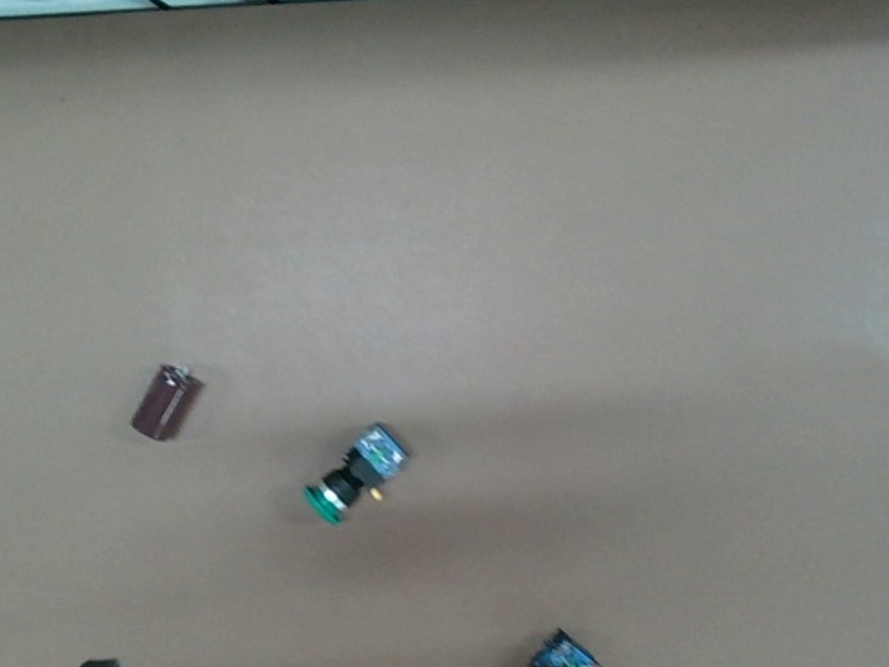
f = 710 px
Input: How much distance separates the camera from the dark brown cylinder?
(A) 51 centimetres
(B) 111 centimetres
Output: (A) 51 centimetres
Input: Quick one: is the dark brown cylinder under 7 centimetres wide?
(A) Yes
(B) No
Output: (A) Yes
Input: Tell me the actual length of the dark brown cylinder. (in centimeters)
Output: 6 centimetres
